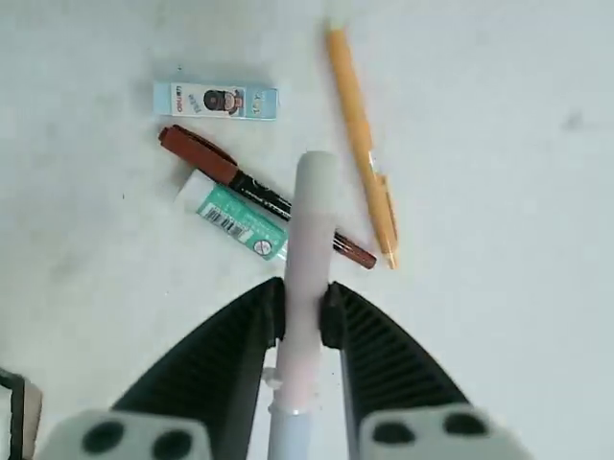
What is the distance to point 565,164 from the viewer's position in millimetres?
283

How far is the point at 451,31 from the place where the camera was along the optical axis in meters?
0.237

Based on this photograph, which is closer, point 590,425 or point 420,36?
point 420,36

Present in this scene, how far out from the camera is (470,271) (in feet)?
0.974

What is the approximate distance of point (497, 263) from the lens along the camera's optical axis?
0.299 meters

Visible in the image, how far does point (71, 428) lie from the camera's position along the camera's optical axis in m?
0.075

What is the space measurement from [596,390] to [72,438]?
0.409 meters

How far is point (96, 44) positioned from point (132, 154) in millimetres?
54

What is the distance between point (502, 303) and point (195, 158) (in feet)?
0.762

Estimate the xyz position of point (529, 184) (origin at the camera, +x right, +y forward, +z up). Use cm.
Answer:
(13.8, 28.3, 3.0)

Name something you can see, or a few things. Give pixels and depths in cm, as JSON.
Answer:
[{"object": "eraser box", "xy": [216, 101], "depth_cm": 22.4}, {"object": "white pen", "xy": [312, 212], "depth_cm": 13.1}]

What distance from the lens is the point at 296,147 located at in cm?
24.3

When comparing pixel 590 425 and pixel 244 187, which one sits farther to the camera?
pixel 590 425

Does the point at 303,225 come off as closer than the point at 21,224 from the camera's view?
Yes

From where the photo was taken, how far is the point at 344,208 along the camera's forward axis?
266 mm

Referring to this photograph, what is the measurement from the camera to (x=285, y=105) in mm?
233

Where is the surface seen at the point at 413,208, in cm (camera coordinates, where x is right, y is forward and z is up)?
(6.1, 27.2, 1.4)

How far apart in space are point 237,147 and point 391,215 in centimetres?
10.3
